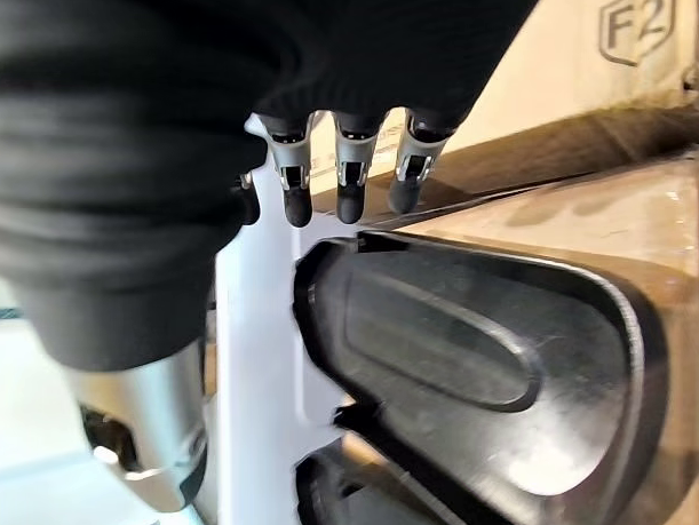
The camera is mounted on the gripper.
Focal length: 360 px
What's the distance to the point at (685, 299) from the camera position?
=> Around 16.0 centimetres.
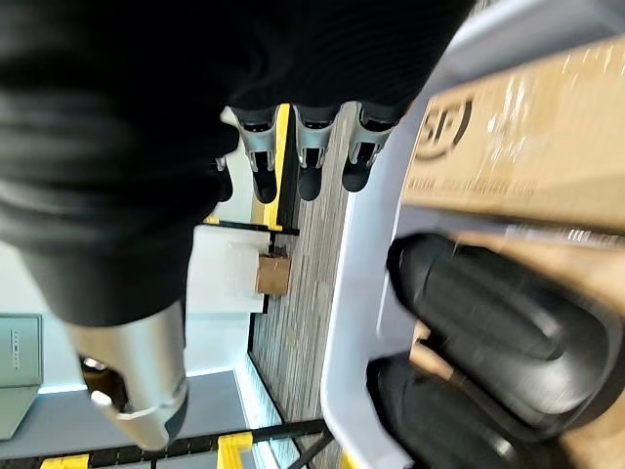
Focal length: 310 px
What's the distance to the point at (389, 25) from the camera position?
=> Around 6.2 centimetres.
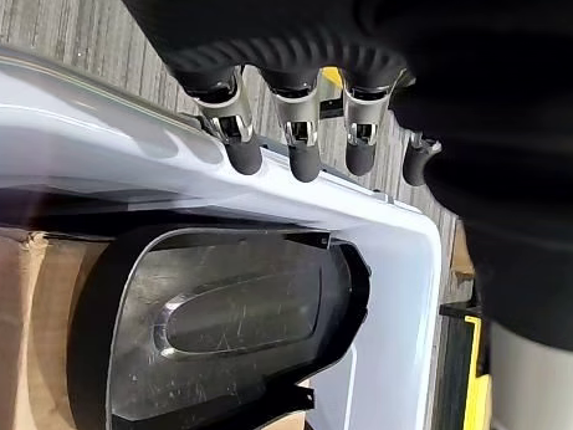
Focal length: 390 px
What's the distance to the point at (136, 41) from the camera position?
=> Around 61.8 centimetres.
